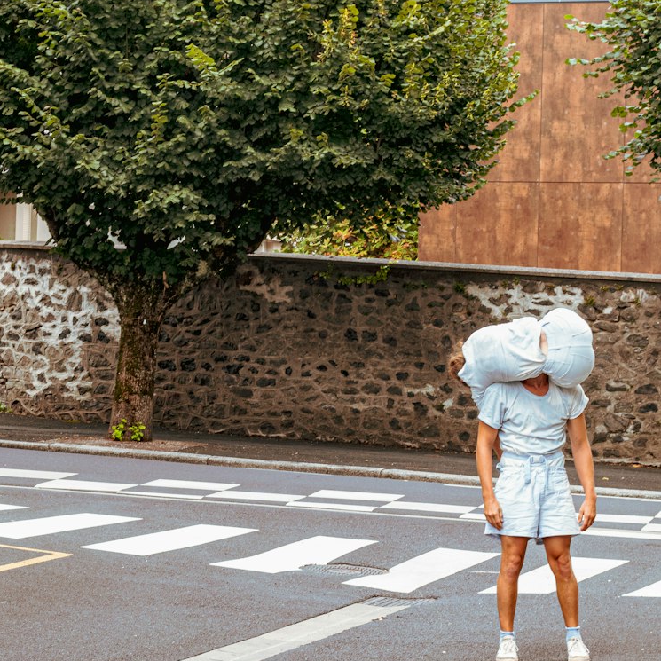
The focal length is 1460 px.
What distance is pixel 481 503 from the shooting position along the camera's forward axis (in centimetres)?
1494

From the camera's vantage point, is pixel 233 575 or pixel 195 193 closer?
pixel 233 575

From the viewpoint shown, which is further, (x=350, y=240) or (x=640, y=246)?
(x=350, y=240)

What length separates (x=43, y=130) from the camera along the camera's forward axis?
1863 centimetres

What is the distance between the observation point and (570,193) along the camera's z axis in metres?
26.3

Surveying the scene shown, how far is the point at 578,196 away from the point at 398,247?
12457 mm

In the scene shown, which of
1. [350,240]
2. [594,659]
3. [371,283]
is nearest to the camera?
[594,659]

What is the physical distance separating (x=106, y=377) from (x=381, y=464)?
604 centimetres

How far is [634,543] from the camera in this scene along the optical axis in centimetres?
1214

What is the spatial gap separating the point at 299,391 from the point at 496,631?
14199mm

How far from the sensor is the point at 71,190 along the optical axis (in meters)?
18.7

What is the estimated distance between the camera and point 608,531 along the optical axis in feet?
42.9

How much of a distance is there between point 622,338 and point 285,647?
14291mm

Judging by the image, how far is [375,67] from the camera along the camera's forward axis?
18.8 metres

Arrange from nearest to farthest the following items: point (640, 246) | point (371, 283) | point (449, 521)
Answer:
1. point (449, 521)
2. point (371, 283)
3. point (640, 246)

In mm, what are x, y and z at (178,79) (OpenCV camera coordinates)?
(-1890, -3127, 18227)

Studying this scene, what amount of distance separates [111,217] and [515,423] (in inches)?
500

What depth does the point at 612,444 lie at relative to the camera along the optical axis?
21.1 meters

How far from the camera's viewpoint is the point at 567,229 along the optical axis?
1037 inches

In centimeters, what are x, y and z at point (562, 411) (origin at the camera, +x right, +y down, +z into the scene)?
(113, 39, 713)

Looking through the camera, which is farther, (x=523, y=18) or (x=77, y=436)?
(x=523, y=18)

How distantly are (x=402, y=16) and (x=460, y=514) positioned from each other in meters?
7.26

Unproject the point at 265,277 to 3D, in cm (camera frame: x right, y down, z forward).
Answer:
(-99, -82, 2246)
